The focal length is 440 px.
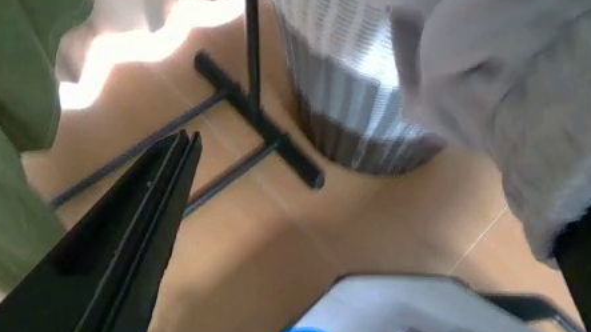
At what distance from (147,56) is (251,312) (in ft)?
1.887

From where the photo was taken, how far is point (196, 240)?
79.3 centimetres

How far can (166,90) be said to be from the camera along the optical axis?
2.972 ft

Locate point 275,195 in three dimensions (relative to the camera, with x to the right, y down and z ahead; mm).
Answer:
(-36, 56, 843)

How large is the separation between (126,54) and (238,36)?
245 millimetres

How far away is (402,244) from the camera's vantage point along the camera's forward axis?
816 mm

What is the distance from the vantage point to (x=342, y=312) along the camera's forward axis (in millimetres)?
513

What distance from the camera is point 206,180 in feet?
2.763

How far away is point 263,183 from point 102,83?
0.386 meters

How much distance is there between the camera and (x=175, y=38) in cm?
96.7

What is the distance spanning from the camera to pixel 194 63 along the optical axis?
3.130 feet

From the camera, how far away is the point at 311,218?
82.7 centimetres

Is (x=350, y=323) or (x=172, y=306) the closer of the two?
(x=350, y=323)

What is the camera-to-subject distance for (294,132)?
36.48 inches

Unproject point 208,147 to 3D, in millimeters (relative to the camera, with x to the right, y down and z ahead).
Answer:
(-170, -37, 878)

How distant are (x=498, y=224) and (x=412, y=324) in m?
0.423

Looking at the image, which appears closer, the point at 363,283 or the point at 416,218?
the point at 363,283

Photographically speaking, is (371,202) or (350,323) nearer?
(350,323)

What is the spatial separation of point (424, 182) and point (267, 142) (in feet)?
1.093

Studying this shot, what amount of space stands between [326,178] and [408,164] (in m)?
0.166

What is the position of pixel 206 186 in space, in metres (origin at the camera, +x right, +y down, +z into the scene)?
(-0.167, 0.038, 0.839)
